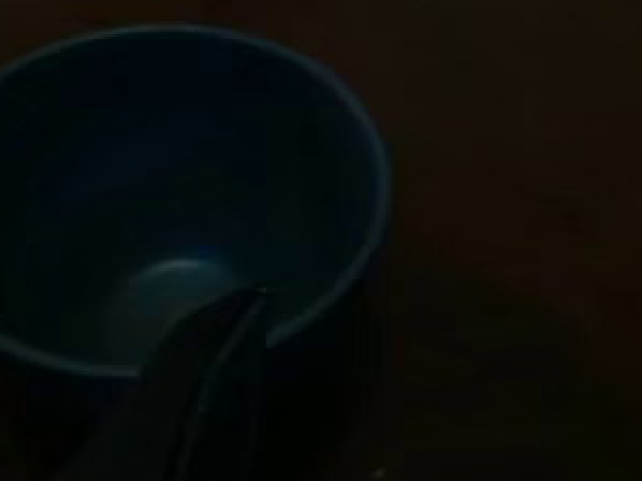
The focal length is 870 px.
Let me know the depth of the spot at (342, 263).
A) 29 cm B) 20 cm
B)
What is the direct line distance between the spot at (632, 224) and the spot at (52, 127)?
A) 17 cm B) 36 cm
A)
Which is more close to camera, the spot at (567, 159) or the spot at (479, 340)?
A) the spot at (479, 340) B) the spot at (567, 159)
A)
Depth to the spot at (593, 415), please.
A) 43 cm B) 22 cm
B)
What's the range from the camera to the spot at (52, 127)?
A) 8 cm B) 21 cm C) 13 cm
B)
Which sits further from the lens, the spot at (632, 224) or the spot at (228, 20)?
A) the spot at (632, 224) B) the spot at (228, 20)
B)
Tell me how far it is between the spot at (228, 20) and the spot at (342, 263).
A) 35 cm B) 16 cm C) 163 cm D) 75 cm
B)
